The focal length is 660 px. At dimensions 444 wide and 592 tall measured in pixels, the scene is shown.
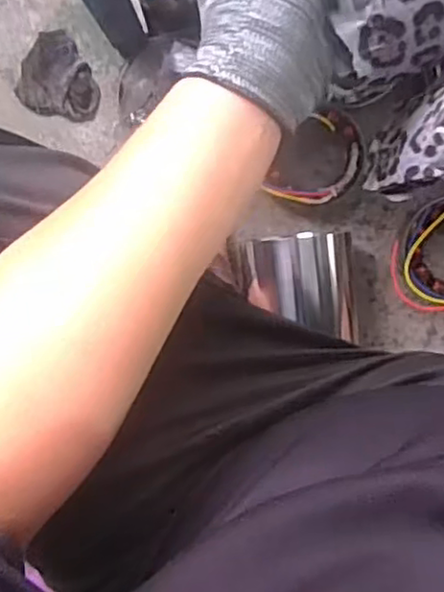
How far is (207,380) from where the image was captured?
0.430m

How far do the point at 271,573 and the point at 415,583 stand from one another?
0.194 ft

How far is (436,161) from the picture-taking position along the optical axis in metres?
0.382

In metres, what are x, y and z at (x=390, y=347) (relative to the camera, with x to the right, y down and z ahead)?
(0.198, 0.061, 0.801)

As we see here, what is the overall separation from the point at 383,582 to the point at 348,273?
46.7cm

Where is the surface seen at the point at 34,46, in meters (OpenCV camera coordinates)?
(-0.224, -0.298, 0.756)

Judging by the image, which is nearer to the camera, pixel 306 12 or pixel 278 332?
pixel 306 12

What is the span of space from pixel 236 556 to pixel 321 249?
478 mm

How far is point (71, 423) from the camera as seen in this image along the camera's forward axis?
280 mm

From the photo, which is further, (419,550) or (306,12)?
(306,12)

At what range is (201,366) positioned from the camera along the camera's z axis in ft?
1.405

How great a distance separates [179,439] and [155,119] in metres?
0.193

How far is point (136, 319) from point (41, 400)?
5.6 centimetres

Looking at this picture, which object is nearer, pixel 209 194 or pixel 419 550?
pixel 419 550

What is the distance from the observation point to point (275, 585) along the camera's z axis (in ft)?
0.860

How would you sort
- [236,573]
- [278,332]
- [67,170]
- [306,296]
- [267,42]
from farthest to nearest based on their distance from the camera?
1. [306,296]
2. [278,332]
3. [67,170]
4. [267,42]
5. [236,573]

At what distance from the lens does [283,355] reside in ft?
1.495

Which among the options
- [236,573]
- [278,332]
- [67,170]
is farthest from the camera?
[278,332]

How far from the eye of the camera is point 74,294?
0.943ft

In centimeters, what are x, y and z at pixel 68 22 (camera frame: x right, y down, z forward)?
(-18.7, -33.3, 77.3)

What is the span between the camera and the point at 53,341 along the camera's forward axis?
279 millimetres

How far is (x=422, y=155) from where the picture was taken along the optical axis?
1.275ft

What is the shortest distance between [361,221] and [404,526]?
54.7cm
